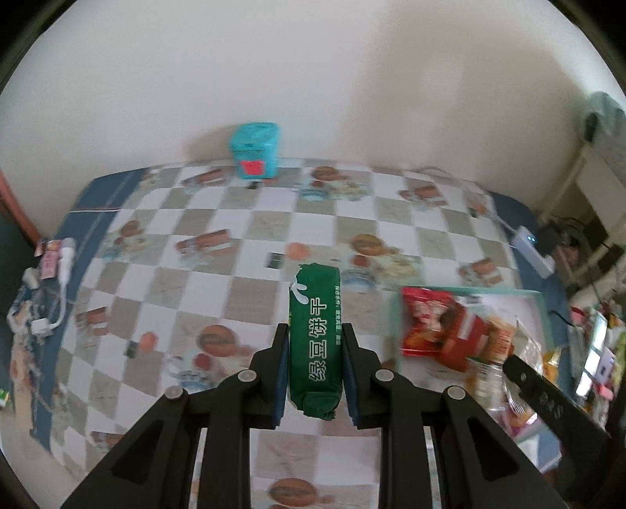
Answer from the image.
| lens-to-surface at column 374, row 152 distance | 0.426 metres |
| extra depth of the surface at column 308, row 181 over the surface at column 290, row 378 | 0.315 metres |
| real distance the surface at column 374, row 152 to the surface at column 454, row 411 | 0.467 metres |
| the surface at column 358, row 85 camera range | 0.315 metres |
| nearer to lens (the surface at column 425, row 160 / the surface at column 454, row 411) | the surface at column 454, row 411 |
